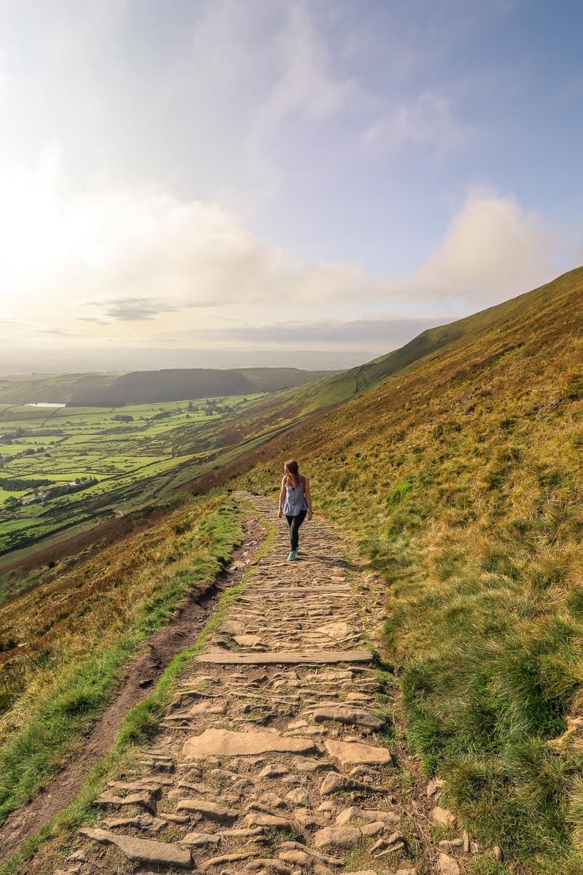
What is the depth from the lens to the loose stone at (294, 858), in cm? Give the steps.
Edge pixels: (279, 853), (314, 863)
Actual size across the line of sight ≈ 36.6 cm
Size in the image = √((314 − 279)² + (863 − 853)²) = 36 px
Focal length ≈ 370 px
Depth = focal length × actual size / size in the image = 370 × 36.6 / 36 = 376.2 cm
